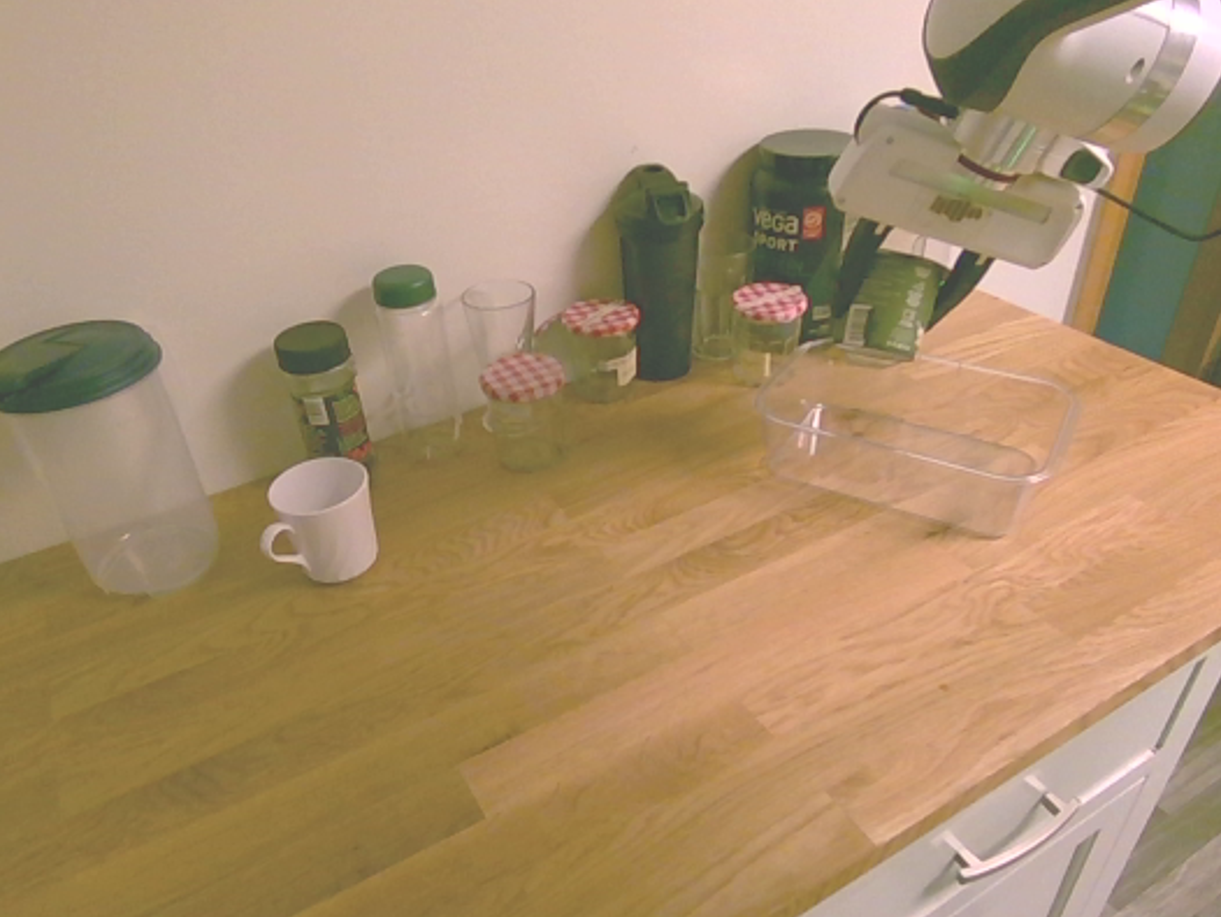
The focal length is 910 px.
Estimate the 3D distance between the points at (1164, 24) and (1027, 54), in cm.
8.2
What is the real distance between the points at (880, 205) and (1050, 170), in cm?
12.0
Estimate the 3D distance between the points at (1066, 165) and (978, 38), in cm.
20.3
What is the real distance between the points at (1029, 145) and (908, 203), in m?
0.092
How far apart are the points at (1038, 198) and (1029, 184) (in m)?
0.022
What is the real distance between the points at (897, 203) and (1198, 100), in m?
0.212
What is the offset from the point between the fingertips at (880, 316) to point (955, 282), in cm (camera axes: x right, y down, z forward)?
4.9, -2.1, -4.2
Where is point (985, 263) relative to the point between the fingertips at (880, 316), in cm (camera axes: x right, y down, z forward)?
6.9, -3.3, -5.6
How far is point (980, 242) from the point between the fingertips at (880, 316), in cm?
10.5
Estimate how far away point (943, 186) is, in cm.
70.1
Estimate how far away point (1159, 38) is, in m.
0.515
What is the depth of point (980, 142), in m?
0.657
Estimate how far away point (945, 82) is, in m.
0.548
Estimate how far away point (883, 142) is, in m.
0.677
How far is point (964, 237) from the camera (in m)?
0.732
